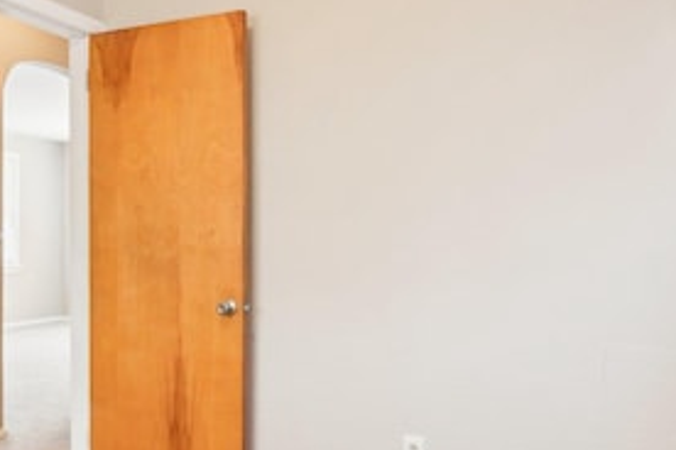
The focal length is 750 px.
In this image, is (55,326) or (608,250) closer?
(608,250)

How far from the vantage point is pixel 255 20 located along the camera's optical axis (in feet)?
10.1

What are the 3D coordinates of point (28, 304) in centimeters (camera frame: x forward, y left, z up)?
(984, 427, -110)

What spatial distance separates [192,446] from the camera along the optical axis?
9.79ft

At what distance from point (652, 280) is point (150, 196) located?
6.21ft

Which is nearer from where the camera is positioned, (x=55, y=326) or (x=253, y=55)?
(x=253, y=55)

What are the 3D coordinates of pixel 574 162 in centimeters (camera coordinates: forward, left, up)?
(266, -79, 21)

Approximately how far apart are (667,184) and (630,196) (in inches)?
4.4

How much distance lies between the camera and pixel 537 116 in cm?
271

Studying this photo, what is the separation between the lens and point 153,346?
3.06 metres

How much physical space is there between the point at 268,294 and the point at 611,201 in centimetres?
131

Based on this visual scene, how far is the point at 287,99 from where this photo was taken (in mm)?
3021

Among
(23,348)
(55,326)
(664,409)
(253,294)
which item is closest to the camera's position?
(664,409)

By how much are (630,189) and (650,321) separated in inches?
17.3

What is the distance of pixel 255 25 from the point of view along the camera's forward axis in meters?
3.08

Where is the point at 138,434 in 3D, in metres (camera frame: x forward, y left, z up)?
(3.08, 0.85, -0.89)

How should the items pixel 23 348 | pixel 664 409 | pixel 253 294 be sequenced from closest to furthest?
pixel 664 409, pixel 253 294, pixel 23 348

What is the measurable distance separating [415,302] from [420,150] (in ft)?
1.85

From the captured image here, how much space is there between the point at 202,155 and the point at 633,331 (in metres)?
1.69

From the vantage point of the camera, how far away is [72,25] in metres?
3.14

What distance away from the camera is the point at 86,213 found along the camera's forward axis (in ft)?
10.6

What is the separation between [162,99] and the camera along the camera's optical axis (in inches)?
120

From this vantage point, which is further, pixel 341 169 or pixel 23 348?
pixel 23 348
